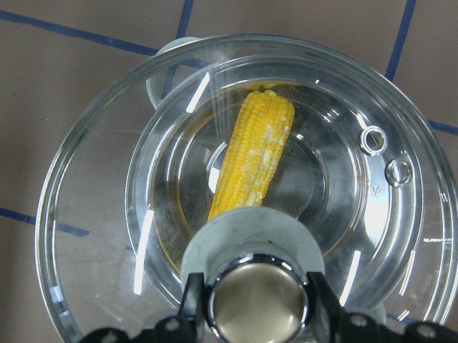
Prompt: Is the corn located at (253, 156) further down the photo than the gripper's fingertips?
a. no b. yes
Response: a

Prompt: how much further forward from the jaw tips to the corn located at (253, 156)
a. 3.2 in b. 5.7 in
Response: b

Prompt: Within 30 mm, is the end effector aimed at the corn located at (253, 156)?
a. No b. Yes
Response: a

